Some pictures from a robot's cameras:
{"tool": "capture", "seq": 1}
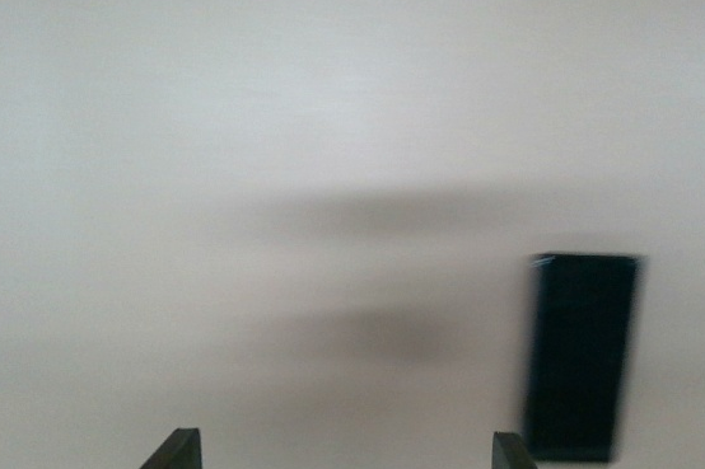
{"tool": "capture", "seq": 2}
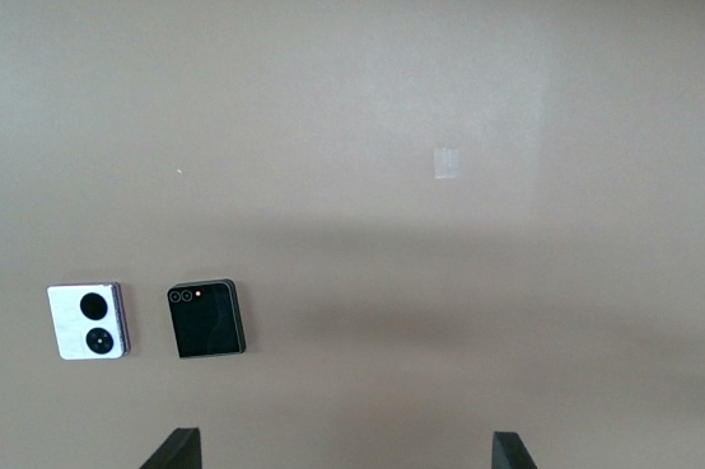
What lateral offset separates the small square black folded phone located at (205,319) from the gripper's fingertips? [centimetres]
18.0 cm to the left

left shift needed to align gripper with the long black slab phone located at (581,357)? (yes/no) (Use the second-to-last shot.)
No

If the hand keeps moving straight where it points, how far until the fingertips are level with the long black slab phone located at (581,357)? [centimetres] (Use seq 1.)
Approx. 17.8 cm

